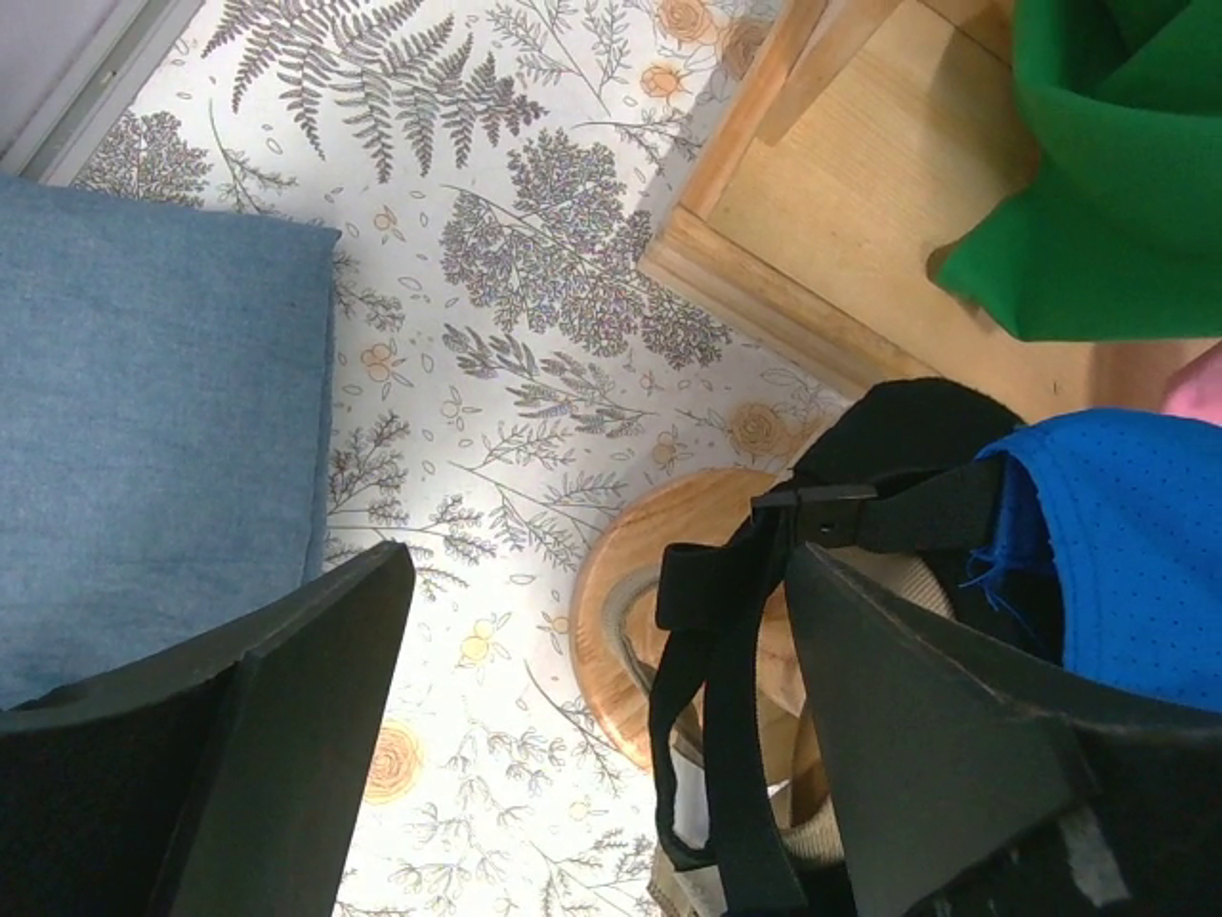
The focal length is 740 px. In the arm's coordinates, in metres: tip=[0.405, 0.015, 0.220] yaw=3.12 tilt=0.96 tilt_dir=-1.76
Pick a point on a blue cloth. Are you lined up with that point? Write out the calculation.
Blue cloth: pixel (167, 335)
Where the gripper would land if lowered vertically: (504, 536)
Offset right in the image ≈ -0.141 m
Offset up in the image ≈ 0.083 m
Image right, in the arm's axes = (cos(yaw), sin(yaw)) = (cos(3.12), sin(3.12)) = (-1.000, 0.022)
Image up, in the arm's axes = (-sin(yaw), cos(yaw)) = (-0.022, -1.000)
Move = offset right * image right + offset up * image up = -0.141 * (-1.000, 0.022) + 0.083 * (-0.022, -1.000) = (0.139, -0.086) m
New position = tip + move = (0.405, 0.015) + (0.139, -0.086) = (0.544, -0.071) m
Length of the move = sqrt(0.139^2 + (-0.086)^2) = 0.163 m
Lined up (within 0.02 m)? 0.163 >= 0.02, so no
